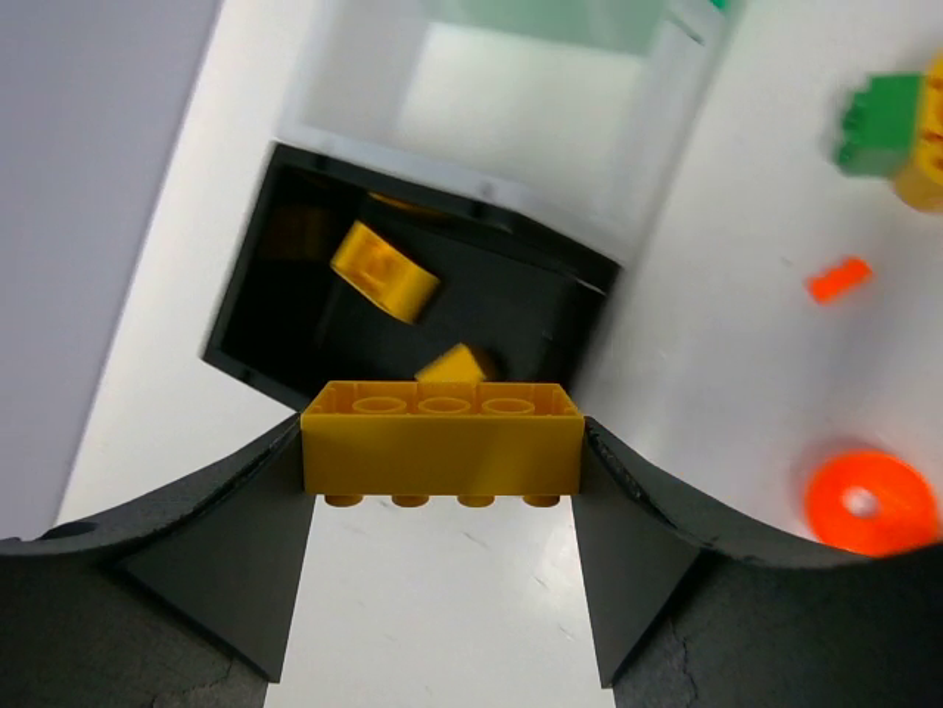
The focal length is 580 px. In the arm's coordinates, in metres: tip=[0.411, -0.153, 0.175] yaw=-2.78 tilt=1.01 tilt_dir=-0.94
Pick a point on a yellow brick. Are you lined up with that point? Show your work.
Yellow brick: at (388, 279)
Going straight down, the gripper lands at: (446, 426)
Gap right in the picture ≈ -0.106 m
Gap up in the picture ≈ 0.074 m
Picture right, in the arm's axes = (cos(yaw), sin(yaw)) = (cos(-2.78), sin(-2.78)) = (-0.935, -0.354)
Picture up, in the arm's axes = (-sin(yaw), cos(yaw)) = (0.354, -0.935)
Move = gap right × picture right + gap up × picture up = -0.106 × (-0.935, -0.354) + 0.074 × (0.354, -0.935) = (0.125, -0.032) m
Goal = tip + move = (0.411, -0.153) + (0.125, -0.032) = (0.536, -0.185) m
Length of the move = √(0.125² + (-0.032)²) = 0.129 m
Lined up (within 0.02 m)? 0.129 ≥ 0.02, so no
